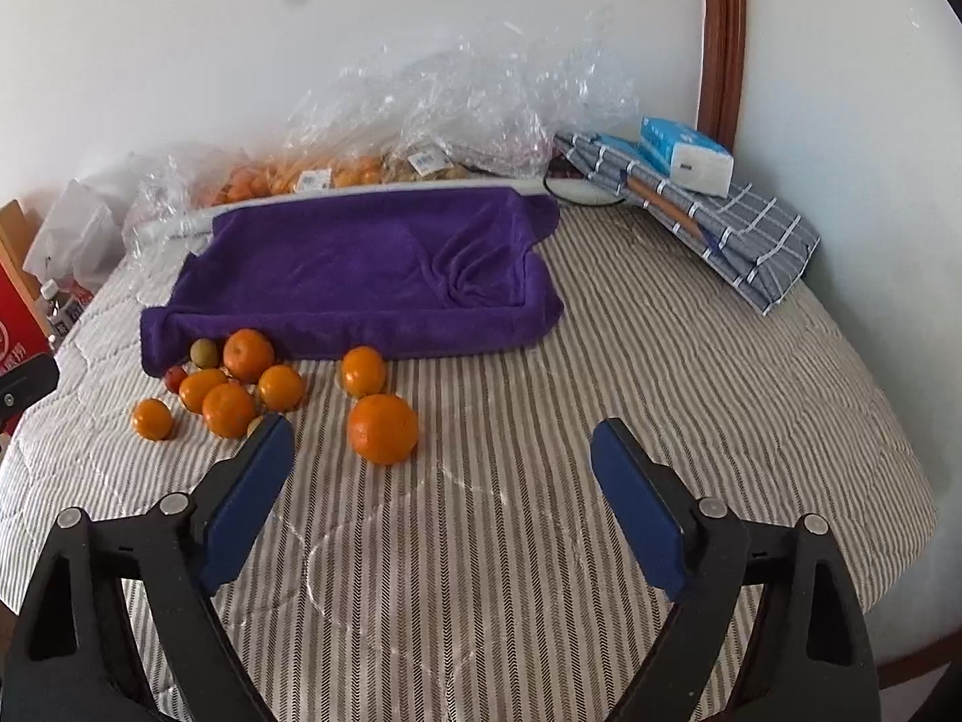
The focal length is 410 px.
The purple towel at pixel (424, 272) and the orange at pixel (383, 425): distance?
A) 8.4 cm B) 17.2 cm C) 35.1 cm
B
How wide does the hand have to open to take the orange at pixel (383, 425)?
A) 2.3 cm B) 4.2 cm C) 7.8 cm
B
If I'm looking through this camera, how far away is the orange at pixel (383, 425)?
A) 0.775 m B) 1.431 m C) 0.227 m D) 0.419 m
C
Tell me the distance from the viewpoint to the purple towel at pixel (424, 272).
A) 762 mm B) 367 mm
B
